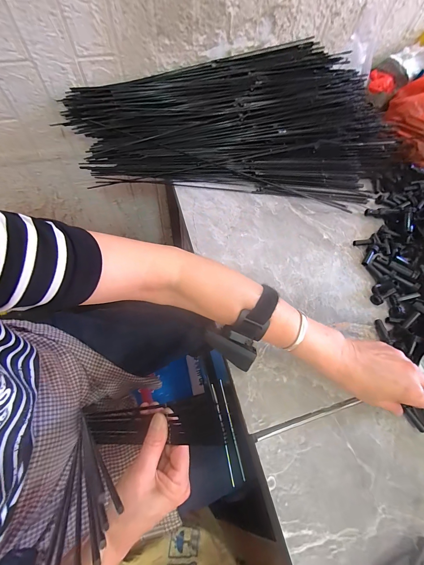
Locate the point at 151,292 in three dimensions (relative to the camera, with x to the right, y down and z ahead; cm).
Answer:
(-6.4, 1.0, 26.6)

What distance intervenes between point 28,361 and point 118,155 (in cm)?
38.6

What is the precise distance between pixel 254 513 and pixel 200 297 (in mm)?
783

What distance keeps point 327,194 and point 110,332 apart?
1.680 ft

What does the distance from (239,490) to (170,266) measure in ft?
1.389

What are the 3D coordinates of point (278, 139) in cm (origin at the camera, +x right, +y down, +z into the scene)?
(12.9, -27.9, 48.6)

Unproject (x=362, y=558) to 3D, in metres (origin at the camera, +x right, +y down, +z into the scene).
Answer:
(0.162, 0.297, 0.269)

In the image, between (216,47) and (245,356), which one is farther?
(216,47)

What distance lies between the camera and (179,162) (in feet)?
1.573

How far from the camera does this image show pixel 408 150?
0.509 meters

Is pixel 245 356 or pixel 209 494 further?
pixel 209 494

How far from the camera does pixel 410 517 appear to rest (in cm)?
28.8

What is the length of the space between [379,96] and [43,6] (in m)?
0.690

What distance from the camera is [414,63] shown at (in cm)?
57.2

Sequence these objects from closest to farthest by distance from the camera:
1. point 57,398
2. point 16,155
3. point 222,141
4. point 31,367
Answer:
point 31,367 < point 57,398 < point 222,141 < point 16,155

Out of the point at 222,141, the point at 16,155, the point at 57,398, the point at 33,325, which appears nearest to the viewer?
the point at 57,398

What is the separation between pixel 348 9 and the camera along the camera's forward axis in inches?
20.22

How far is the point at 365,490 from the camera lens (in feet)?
0.968

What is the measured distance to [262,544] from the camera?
0.488m

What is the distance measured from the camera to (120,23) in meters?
0.446

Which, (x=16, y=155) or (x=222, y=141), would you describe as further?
(x=16, y=155)

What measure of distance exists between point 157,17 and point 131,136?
204mm

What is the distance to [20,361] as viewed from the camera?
26.9cm
